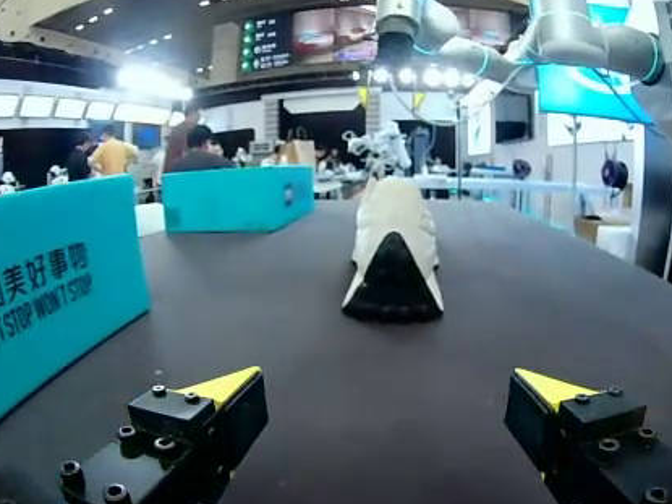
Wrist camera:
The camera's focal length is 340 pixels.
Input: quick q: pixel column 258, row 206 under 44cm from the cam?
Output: nope
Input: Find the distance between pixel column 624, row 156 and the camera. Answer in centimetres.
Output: That's 254.3cm.
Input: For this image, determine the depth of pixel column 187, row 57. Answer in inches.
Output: About 236.1in from the camera.
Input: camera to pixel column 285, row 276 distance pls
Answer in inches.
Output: Estimated at 17.1in.
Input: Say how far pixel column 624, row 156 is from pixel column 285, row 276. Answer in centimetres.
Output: Estimated: 384.6cm.
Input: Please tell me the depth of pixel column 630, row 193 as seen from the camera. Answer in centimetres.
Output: It's roughly 218.9cm from the lens.
